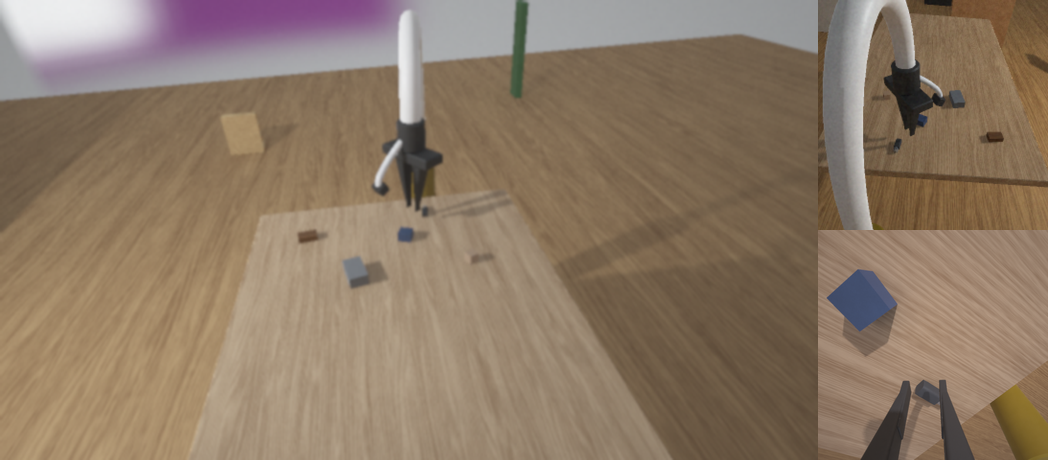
| the spot at [1035, 390] vs the block near [862, 298] nearer | the block near [862, 298] |
| the plug near [928, 392] vs the spot at [840, 436] nearer | the plug near [928, 392] |
| the spot at [946, 366] vs the spot at [821, 264] nearer | the spot at [821, 264] |
| the spot at [834, 377] vs the spot at [851, 287] nearer | the spot at [851, 287] |
| the spot at [961, 247] camera depth | 88mm |
| the plug near [928, 392]–the spot at [946, 366] distance | 35mm |
